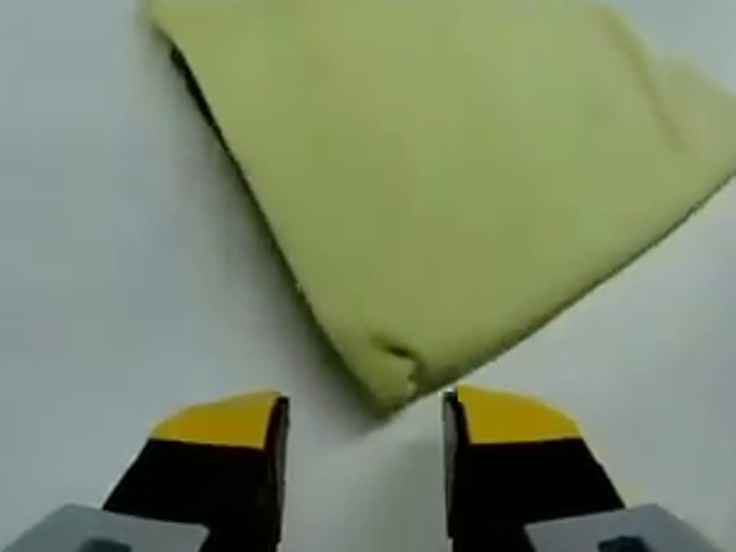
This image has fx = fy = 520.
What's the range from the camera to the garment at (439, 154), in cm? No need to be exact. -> About 20 cm
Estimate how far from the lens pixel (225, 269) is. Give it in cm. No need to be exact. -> About 15 cm
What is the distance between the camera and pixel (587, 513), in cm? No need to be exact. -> About 7 cm
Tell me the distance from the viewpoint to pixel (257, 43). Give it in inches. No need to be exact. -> About 8 in
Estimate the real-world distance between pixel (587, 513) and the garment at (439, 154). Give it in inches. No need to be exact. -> About 6 in
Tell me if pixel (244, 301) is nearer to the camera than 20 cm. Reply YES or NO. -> YES
